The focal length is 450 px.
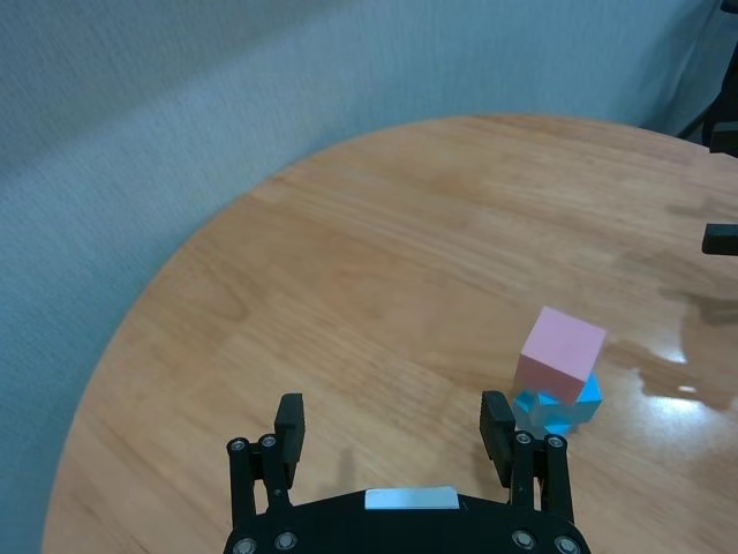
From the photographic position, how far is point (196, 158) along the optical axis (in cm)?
39.8

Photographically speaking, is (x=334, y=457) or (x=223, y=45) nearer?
(x=334, y=457)

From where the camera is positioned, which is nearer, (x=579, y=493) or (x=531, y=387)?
(x=531, y=387)

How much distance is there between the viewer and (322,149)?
1.600 feet

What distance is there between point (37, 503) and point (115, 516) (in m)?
0.303

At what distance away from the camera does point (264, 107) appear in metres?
0.415

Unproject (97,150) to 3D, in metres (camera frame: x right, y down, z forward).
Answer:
(-0.202, -0.099, 0.341)

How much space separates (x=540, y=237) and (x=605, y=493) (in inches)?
7.46

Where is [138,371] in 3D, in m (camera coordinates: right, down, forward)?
(-0.171, 0.068, 0.343)

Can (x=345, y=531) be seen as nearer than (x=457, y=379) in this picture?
Yes

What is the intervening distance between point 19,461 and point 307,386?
13.55 inches

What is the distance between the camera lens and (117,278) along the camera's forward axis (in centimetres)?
40.9

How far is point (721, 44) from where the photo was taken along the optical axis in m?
1.060

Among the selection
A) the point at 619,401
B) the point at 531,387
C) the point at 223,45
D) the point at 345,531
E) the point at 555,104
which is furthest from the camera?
the point at 555,104

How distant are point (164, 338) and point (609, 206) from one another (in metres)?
0.375

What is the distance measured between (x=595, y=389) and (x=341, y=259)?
21.8 centimetres

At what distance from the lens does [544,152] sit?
416mm

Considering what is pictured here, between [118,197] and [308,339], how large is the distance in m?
0.200

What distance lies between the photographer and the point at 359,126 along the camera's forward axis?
0.505 m

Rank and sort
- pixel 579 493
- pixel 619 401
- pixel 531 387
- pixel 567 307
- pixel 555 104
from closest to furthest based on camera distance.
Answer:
pixel 531 387, pixel 579 493, pixel 619 401, pixel 567 307, pixel 555 104

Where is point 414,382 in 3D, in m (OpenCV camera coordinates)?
(0.034, 0.067, 0.303)

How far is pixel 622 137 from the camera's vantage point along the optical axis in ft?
1.351

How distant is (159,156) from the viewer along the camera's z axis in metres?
0.375
